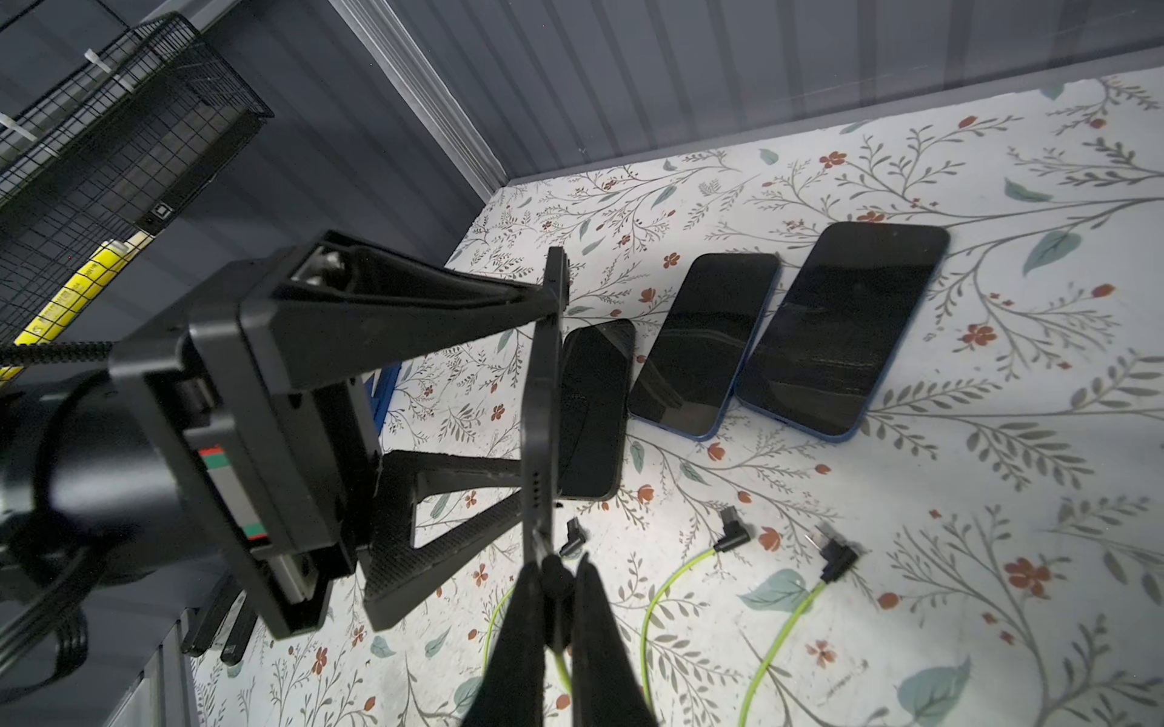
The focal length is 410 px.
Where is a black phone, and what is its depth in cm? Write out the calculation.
Pixel: (600, 346)
Edge pixels: (589, 499), (599, 324)
Apparent size = √((599 - 589)² + (499 - 324)²) = 175 px
True size ≈ 14.4 cm
Depth = focal length · true size / apparent size = 410 · 14.4 / 175 = 33.7 cm
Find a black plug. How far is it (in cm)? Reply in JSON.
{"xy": [737, 536], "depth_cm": 22.6}
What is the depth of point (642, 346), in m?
0.344
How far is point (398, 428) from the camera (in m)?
0.473
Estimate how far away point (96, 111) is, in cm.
39.2
